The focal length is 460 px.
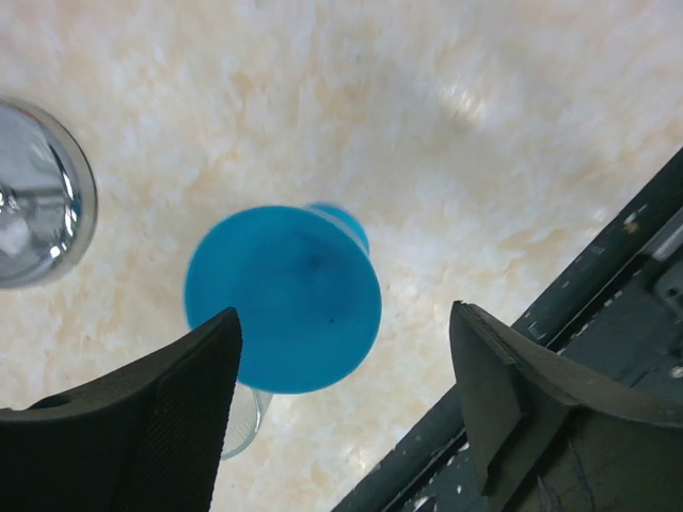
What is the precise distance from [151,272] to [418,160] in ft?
0.75

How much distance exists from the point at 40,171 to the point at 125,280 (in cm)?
10.1

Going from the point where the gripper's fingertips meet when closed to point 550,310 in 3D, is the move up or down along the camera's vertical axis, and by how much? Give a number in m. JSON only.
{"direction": "down", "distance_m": 0.024}

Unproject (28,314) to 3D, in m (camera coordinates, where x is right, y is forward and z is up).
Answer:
(-0.258, 0.382, -0.048)

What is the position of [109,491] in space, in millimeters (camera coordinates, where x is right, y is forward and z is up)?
(-34, 67, -34)

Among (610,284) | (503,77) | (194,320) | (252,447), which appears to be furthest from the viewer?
(252,447)

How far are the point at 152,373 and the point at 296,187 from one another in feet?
0.89

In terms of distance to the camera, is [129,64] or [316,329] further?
[129,64]

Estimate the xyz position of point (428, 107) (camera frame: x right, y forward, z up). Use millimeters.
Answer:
(64, 337, 109)

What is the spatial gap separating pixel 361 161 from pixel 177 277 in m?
0.17

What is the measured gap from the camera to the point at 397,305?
362mm

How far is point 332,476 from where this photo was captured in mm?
389

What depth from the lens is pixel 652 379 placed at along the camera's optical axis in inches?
13.76

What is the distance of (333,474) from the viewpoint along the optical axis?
38.9cm

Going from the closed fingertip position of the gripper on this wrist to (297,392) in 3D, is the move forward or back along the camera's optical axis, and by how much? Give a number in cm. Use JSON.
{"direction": "forward", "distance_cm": 5.1}

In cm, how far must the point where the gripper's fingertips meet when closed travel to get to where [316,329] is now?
6.3

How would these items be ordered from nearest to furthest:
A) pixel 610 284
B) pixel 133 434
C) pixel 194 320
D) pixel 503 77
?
pixel 133 434
pixel 194 320
pixel 503 77
pixel 610 284

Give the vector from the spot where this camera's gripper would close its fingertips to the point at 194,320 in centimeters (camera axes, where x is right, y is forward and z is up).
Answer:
(-6.6, 5.0, -0.8)

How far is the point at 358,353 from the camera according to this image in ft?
0.65

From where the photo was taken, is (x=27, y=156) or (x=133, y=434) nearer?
(x=133, y=434)

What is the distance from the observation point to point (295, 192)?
0.35 meters

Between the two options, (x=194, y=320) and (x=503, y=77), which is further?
(x=503, y=77)

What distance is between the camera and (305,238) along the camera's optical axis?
197 millimetres

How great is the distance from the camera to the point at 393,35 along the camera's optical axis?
330 millimetres

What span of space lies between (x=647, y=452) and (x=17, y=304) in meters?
0.45

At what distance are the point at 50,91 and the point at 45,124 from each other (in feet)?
0.09

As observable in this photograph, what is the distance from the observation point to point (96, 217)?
0.36 metres
